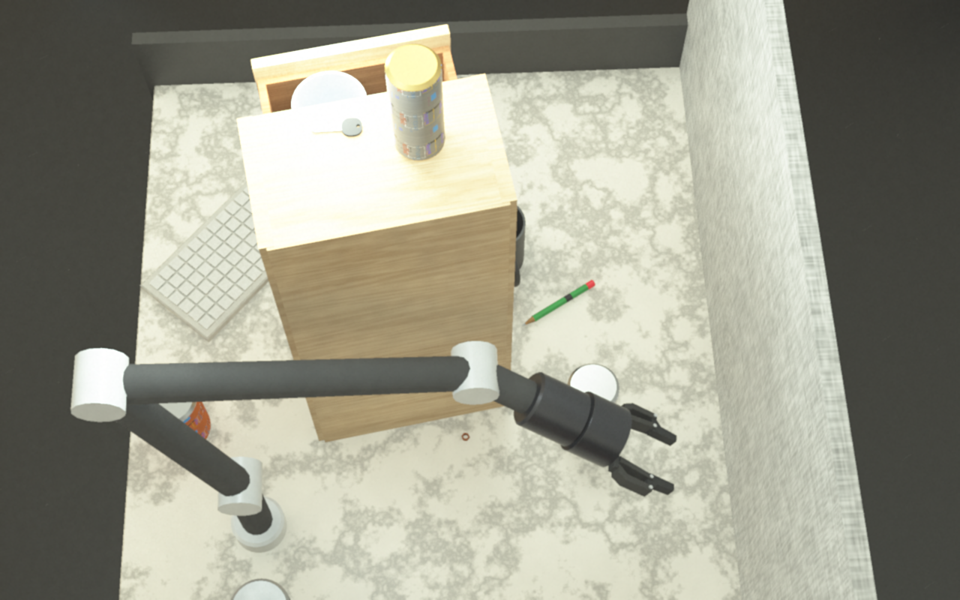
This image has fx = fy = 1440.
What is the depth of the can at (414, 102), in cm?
136.0
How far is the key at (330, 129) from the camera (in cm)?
147.0
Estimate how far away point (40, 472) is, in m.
2.632
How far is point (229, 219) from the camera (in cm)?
204.2
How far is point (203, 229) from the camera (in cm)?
203.2
